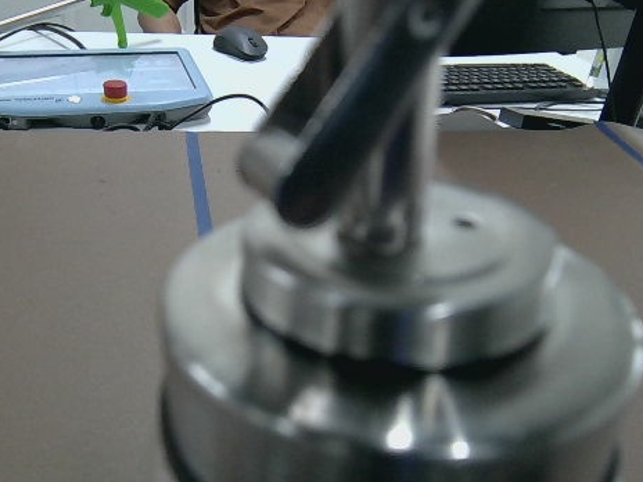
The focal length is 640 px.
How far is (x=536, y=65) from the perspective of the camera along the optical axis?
1143 mm

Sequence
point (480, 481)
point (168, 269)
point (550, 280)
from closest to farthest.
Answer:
point (480, 481) → point (550, 280) → point (168, 269)

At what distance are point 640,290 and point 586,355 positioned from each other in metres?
0.29

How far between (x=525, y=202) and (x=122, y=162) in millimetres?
315

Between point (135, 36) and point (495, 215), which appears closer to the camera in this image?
point (495, 215)

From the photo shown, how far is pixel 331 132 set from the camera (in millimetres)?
128

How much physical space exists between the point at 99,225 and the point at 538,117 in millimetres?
617

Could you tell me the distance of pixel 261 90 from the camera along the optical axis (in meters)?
0.96

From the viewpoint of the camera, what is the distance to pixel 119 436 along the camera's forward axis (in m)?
0.27

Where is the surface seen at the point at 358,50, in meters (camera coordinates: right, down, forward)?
(0.007, -0.037, 0.128)

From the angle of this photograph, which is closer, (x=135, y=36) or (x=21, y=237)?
(x=21, y=237)

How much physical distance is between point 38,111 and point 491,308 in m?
0.73

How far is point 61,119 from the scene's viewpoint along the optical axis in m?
0.75

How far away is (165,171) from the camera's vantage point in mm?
491

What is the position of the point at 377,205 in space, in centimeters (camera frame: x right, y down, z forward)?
(1.3, -0.8, 14.9)

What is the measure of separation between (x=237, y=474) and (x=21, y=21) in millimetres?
1011

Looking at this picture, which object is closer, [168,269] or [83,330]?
[83,330]

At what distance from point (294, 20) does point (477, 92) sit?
0.69m

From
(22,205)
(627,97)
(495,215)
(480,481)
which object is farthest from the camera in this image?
(627,97)

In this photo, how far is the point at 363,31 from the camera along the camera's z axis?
5.01 inches

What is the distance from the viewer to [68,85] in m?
0.82

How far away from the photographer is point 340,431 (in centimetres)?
13.1

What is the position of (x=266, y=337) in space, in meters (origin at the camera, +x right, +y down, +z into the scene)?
(-0.013, 0.023, 0.150)
